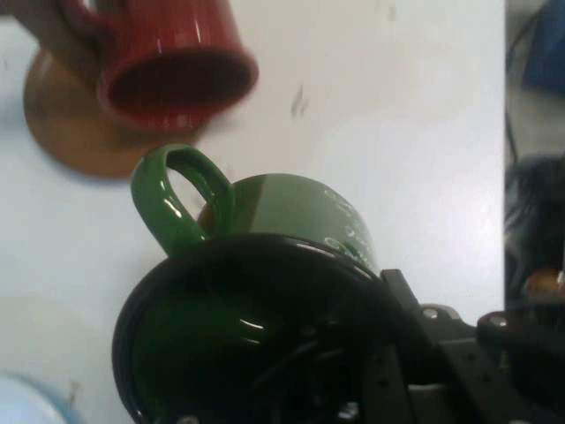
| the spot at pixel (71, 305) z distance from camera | 39.8 centimeters. |
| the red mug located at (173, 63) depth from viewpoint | 38.2 centimeters. |
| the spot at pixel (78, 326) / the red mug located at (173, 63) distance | 20.3 centimeters. |
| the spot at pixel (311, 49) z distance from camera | 42.6 centimeters. |
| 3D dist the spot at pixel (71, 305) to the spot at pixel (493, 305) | 30.5 centimeters. |
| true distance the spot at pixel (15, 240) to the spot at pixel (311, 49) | 27.2 centimeters. |
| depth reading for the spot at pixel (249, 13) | 43.5 centimeters. |
